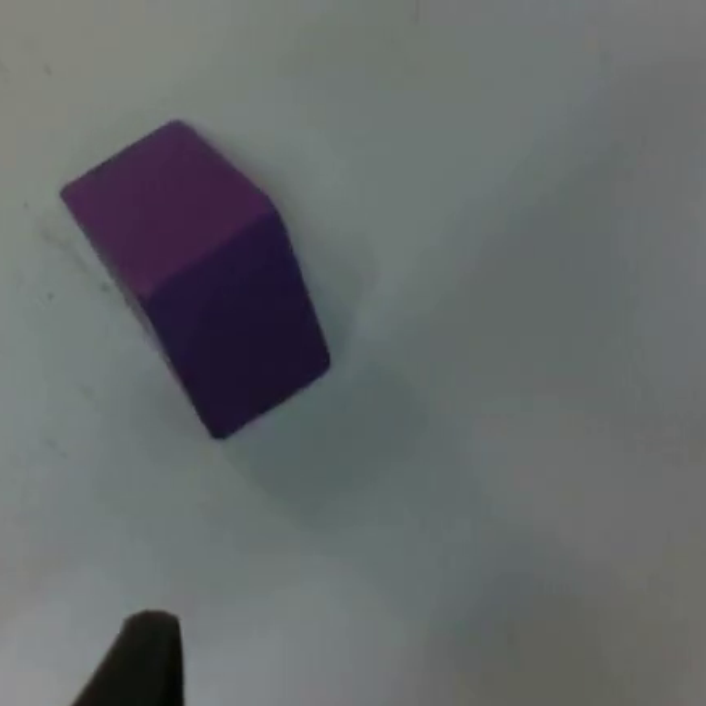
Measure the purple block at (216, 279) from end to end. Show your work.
Physical size ≈ 5.9 cm
Endpoints: (131, 143), (290, 396)
Size in pixels = √((290 - 131)² + (396 - 143)²) = 299 px
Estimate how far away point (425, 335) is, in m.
0.206
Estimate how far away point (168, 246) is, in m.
0.170
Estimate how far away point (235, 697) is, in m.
0.199
